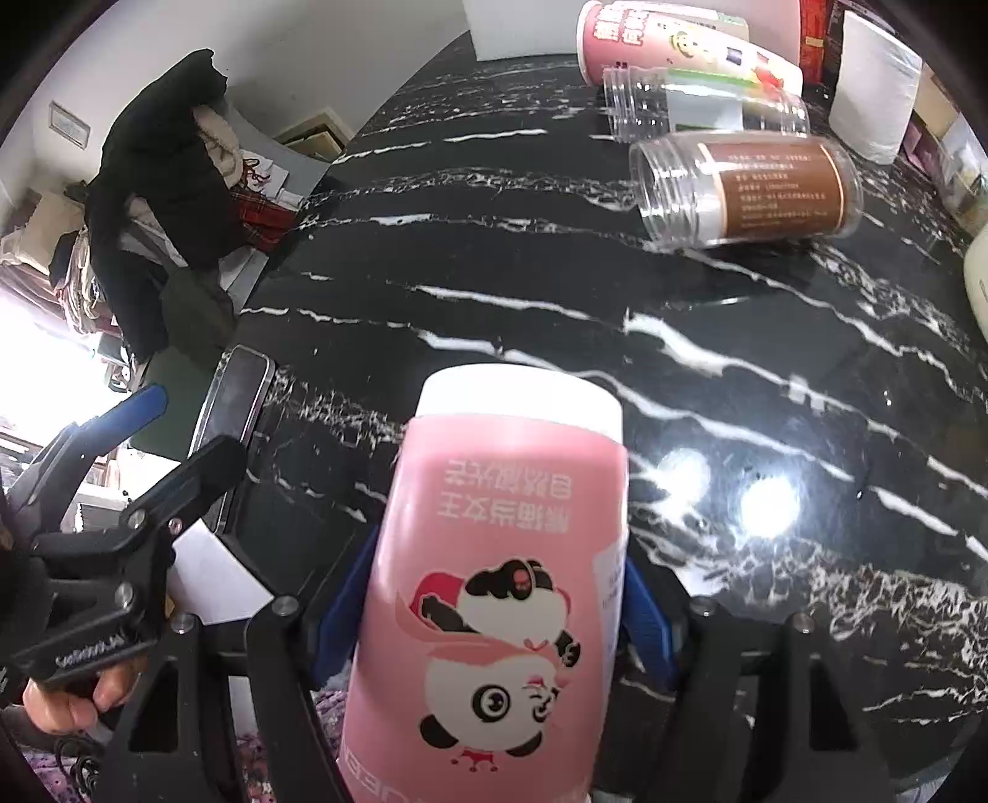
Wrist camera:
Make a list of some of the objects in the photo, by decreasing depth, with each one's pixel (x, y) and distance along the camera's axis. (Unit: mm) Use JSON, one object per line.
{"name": "black smartphone", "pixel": [240, 385], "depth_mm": 248}
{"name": "white paper sheet", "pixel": [205, 580], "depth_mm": 235}

